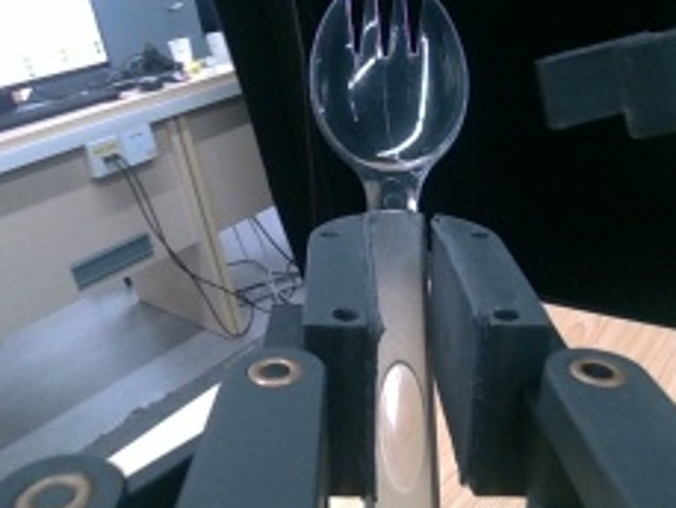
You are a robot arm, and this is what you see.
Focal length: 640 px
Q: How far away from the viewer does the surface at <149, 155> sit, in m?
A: From the viewpoint of this photo, the surface at <149, 155> is 1.552 metres away.
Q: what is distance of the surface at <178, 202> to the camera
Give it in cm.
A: The depth of the surface at <178, 202> is 165.5 centimetres.
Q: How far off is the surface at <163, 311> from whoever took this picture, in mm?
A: Along the camera's viewing axis, the surface at <163, 311> is 2046 millimetres out.
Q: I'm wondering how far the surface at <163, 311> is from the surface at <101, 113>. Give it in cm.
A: Measured point to point, the surface at <101, 113> and the surface at <163, 311> are 74.8 centimetres apart.
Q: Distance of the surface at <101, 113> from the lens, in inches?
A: Along the camera's viewing axis, the surface at <101, 113> is 59.4 inches out.
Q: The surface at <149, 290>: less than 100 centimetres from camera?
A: no
